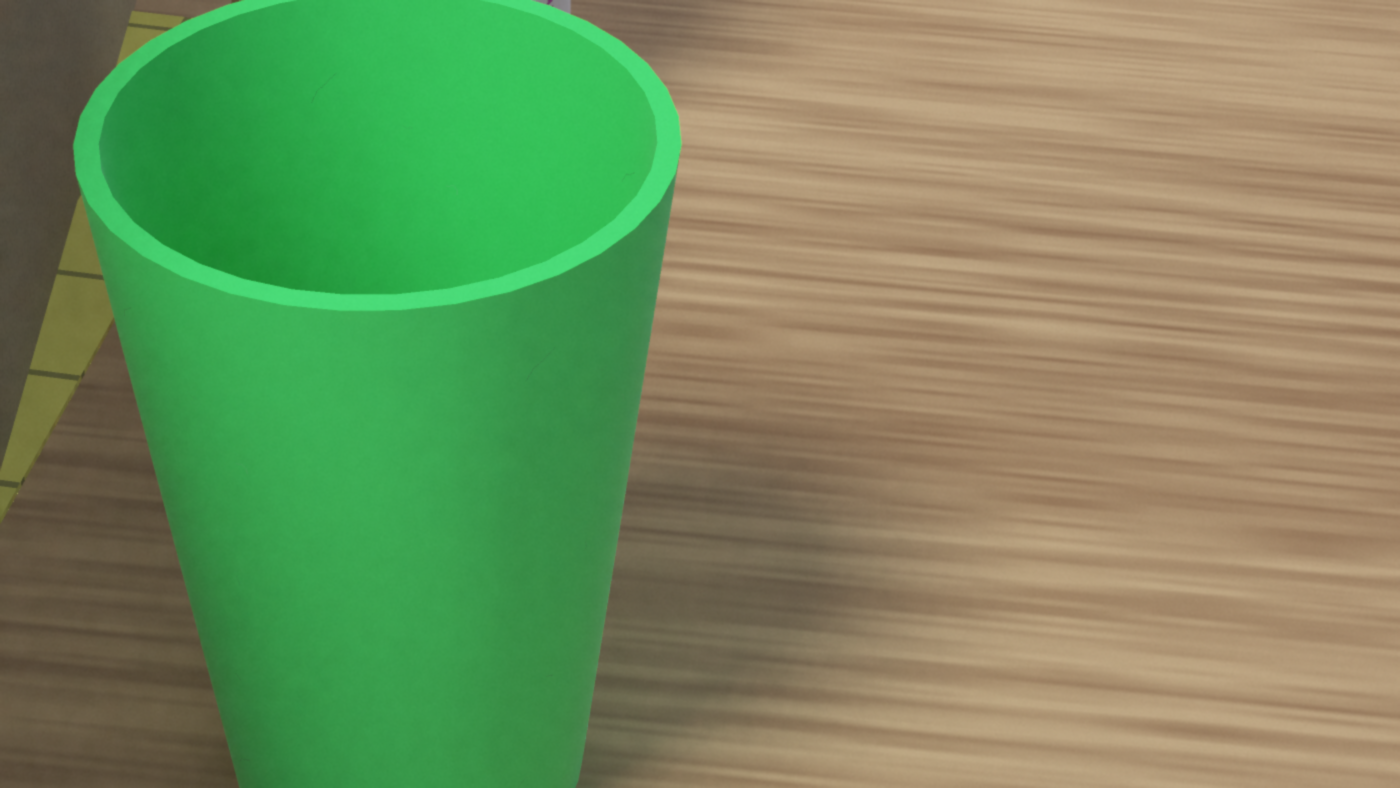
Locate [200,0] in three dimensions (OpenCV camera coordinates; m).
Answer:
(-0.110, -0.086, 0.550)

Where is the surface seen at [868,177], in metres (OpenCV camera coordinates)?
(0.034, -0.044, 0.505)

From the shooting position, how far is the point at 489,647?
327 millimetres

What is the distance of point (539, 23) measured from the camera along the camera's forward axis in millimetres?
333

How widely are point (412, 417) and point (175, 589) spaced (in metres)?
0.126

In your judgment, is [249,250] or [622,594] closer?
[249,250]

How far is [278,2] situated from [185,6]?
0.225 metres

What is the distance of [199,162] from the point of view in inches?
13.14

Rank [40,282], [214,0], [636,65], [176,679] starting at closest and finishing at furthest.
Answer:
[636,65]
[176,679]
[40,282]
[214,0]

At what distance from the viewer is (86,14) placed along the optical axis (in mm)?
493

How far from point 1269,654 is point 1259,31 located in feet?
0.656

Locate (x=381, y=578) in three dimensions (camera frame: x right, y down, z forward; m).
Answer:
(-0.040, 0.023, 0.312)

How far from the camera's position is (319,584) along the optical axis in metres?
0.314

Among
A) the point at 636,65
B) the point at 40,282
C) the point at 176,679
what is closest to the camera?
the point at 636,65

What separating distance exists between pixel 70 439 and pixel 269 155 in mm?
111

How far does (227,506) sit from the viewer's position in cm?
31.1

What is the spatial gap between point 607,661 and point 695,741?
22 millimetres

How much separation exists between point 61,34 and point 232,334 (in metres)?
0.203

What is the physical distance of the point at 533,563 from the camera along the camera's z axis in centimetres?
32.0

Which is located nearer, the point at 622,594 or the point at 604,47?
the point at 604,47

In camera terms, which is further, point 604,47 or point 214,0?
point 214,0

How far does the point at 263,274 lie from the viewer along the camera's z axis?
350 millimetres

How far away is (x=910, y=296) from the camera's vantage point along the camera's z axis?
0.474 metres
